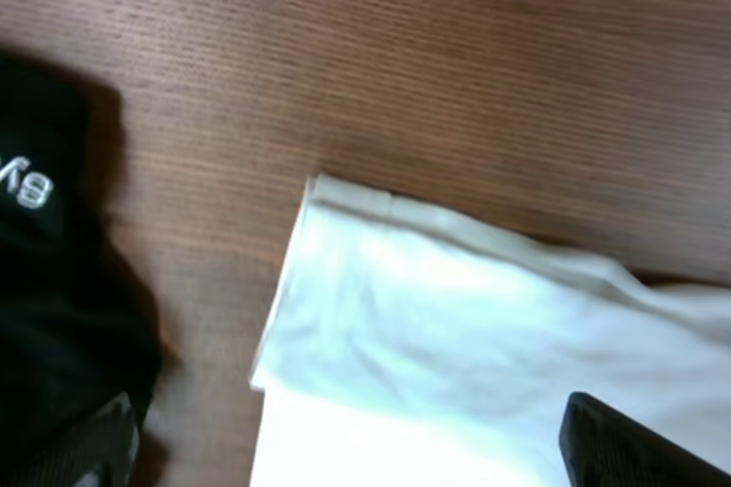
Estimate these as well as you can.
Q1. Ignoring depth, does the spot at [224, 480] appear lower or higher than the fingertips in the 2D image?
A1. Lower.

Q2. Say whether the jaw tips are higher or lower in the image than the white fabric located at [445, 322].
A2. Lower.

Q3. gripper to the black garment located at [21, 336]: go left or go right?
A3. left

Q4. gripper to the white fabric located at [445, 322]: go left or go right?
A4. right

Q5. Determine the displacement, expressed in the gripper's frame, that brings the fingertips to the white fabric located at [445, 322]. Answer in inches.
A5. right 1.4 / down 1.2 / forward 2.9

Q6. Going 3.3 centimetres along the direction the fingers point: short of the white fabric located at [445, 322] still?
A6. Yep.

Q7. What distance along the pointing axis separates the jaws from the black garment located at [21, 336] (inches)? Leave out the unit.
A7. 2.0

